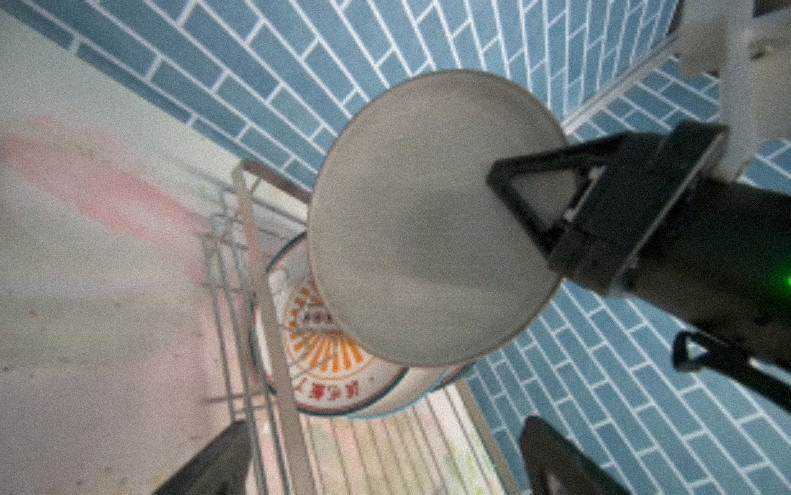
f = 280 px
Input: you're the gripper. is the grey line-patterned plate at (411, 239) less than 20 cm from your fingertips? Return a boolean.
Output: True
